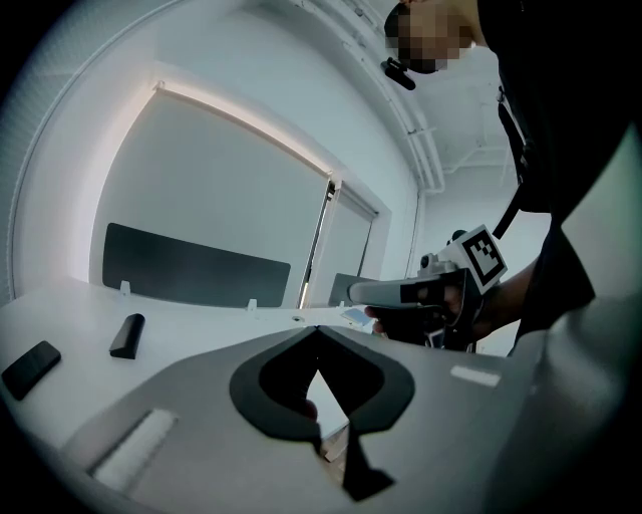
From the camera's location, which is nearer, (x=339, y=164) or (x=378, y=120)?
(x=339, y=164)

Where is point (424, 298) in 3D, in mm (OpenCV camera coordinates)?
(104, 43, 127)

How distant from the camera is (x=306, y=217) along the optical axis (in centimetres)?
98.1

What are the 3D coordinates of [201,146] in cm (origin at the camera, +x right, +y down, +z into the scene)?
(-55.5, -51.7, 52.2)

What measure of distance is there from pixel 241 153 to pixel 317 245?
2.641 ft

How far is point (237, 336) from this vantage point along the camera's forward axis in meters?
0.420

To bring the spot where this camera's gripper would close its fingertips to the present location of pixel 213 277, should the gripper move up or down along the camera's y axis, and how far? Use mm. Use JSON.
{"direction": "down", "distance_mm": 38}

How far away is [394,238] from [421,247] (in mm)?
939

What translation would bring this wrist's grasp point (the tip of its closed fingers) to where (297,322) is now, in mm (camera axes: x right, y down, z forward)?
(-100, 256, 540)

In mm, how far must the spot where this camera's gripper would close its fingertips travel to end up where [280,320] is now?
592

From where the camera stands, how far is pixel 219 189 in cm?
62.3

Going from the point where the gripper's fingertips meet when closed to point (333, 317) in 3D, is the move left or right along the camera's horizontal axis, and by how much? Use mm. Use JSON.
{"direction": "right", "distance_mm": 81}

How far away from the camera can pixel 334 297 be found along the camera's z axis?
97.5cm

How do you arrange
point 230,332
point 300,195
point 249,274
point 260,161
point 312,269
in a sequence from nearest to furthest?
point 230,332, point 249,274, point 260,161, point 300,195, point 312,269

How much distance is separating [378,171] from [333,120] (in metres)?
0.635

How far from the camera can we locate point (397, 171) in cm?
154.6

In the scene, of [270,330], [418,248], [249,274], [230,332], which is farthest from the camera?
[418,248]

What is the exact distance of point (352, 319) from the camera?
824mm

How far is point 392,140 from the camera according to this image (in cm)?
144.5

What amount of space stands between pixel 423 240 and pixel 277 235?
230.8cm

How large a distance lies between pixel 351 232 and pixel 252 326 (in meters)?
1.125

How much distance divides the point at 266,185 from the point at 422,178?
2404 millimetres

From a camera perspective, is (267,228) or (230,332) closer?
(230,332)

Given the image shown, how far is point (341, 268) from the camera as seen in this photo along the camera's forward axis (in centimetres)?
133.2

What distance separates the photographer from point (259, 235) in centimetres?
79.0

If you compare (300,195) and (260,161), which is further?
(300,195)

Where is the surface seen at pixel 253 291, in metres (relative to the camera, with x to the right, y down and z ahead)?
(-0.289, 0.166, 0.640)
